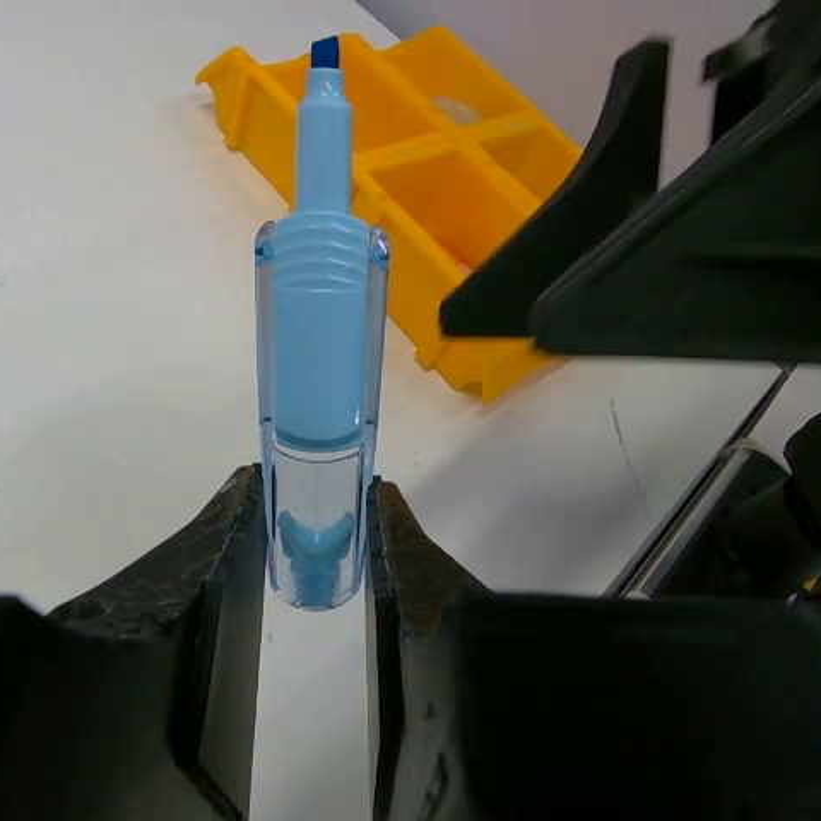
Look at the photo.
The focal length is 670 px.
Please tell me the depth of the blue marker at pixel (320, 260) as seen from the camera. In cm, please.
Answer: 13 centimeters
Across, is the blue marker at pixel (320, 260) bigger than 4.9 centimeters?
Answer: nope
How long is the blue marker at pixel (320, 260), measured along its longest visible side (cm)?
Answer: 11 centimeters
